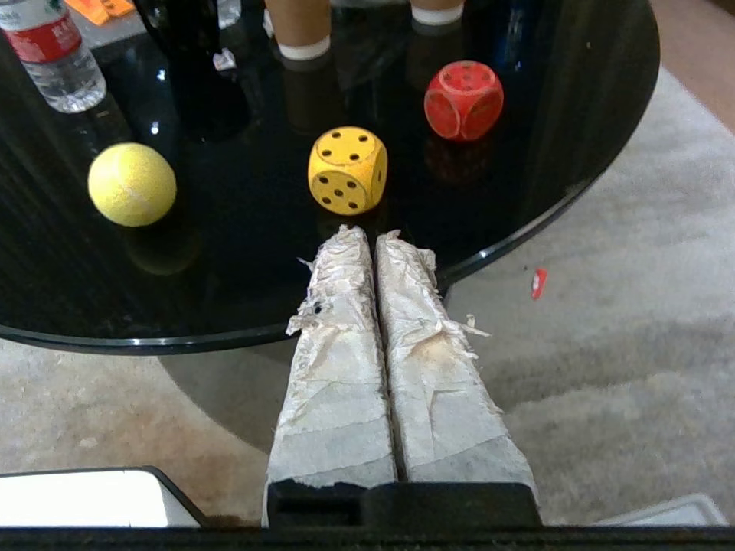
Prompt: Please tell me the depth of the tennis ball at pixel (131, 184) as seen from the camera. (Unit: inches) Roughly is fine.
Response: About 14 in

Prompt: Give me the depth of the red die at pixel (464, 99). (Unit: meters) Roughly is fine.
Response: About 0.40 m

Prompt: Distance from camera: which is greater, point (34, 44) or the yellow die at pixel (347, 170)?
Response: Point (34, 44)

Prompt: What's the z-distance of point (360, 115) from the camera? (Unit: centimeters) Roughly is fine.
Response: About 46 cm

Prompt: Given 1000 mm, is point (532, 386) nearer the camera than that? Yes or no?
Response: Yes

